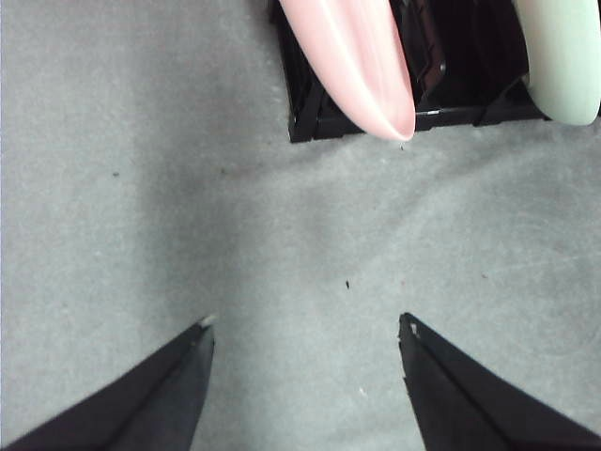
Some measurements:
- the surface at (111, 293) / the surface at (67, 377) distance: 55mm
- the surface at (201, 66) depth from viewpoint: 333mm
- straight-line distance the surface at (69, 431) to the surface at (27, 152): 280mm
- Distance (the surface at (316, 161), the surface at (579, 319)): 243mm
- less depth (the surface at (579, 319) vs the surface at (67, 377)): The surface at (67, 377)
